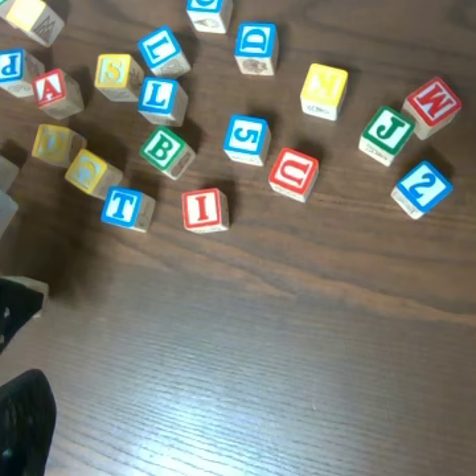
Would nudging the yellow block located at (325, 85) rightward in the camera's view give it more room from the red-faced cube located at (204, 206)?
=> Yes
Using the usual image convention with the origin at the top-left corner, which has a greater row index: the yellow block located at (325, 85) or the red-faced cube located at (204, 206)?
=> The red-faced cube
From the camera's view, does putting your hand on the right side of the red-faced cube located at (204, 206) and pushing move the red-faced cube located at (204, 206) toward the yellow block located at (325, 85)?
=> No
